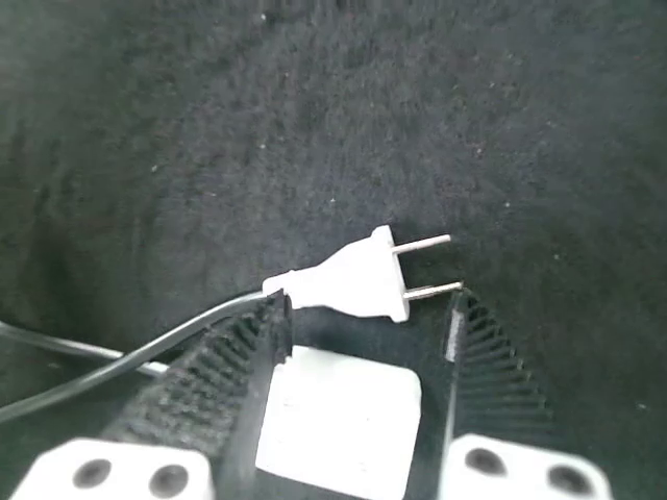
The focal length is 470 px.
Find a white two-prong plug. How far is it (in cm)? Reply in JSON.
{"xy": [348, 281], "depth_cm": 12.6}
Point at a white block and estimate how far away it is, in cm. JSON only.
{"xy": [340, 417], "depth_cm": 13.2}
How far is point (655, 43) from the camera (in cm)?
11.5
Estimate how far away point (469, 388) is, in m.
0.10
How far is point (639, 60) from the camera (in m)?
0.12
